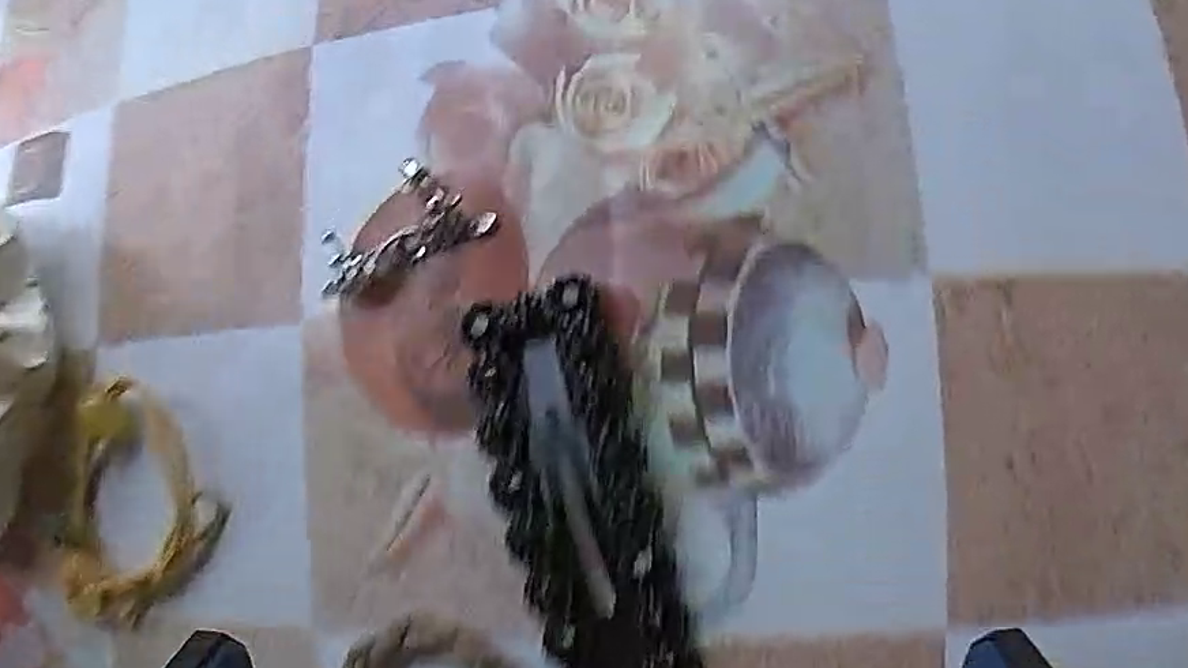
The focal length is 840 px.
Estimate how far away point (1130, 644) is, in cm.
13.6
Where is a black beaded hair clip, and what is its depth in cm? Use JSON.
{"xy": [546, 378], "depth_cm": 15.5}
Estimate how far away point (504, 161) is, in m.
0.164
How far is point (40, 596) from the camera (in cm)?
18.4
